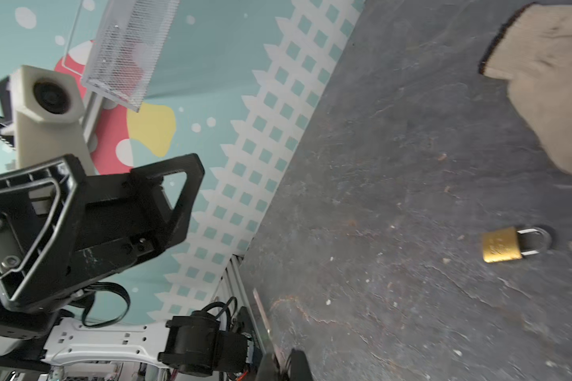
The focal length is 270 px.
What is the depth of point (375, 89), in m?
0.45
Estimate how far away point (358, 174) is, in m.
0.42
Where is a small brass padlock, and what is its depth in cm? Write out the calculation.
Location: (500, 242)
Edges: (514, 227), (518, 259)
Span in the image = sqrt((518 - 514)^2 + (259 - 227)^2) = 32 px
Real span: about 2.4 cm
Distance from the camera = focal length * real span / span in the image = 270 * 2.4 / 32 = 20.2 cm
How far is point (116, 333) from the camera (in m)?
0.42
